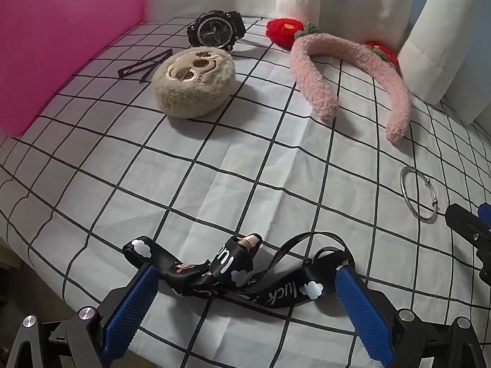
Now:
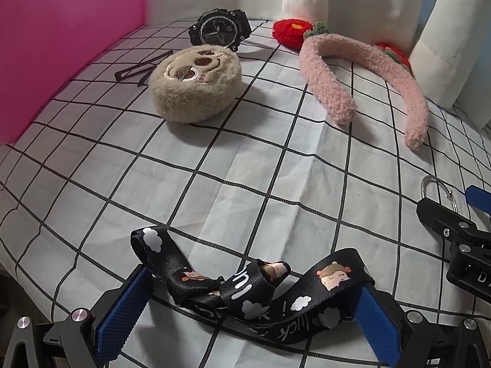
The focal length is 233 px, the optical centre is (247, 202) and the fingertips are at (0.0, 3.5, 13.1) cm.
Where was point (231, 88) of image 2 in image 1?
[226, 88]
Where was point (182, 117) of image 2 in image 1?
[182, 114]
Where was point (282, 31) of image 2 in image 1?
[275, 31]
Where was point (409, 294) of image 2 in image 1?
[384, 273]
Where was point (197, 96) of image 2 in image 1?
[195, 95]
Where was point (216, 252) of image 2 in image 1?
[211, 230]
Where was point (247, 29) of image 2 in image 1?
[241, 30]
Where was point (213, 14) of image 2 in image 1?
[210, 16]
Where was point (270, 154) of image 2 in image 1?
[259, 146]
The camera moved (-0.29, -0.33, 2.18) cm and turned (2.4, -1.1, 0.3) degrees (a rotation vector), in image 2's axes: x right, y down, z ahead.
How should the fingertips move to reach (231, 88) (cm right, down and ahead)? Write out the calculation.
In image 1: (226, 88)
Lens distortion: too large to triangulate
Depth by eye ≈ 14.8 cm
Right of the camera ≈ -1.1 cm
Down from the camera ≈ -7.9 cm
From the fingertips = (right, down, depth) - fingertips = (-1.1, -7.9, 14.8) - (0.0, 3.5, 13.1) = (-1.1, -11.4, 1.7) cm
Would closing now pinch that exact spot? no
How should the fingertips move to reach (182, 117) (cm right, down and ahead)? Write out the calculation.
In image 1: (182, 114)
Lens distortion: small
Without the rotation = (182, 114) rotated by (-2.4, 1.1, -0.3) degrees = (187, 126)
Disparity in y = 126 - 117 = 9 px, too small to triangulate
Depth by eye ≈ 14.5 cm
Right of the camera ≈ -4.4 cm
Down from the camera ≈ -5.7 cm
From the fingertips = (right, down, depth) - fingertips = (-4.4, -5.7, 14.5) - (0.0, 3.5, 13.1) = (-4.4, -9.2, 1.4) cm
Would closing now pinch that exact spot? no
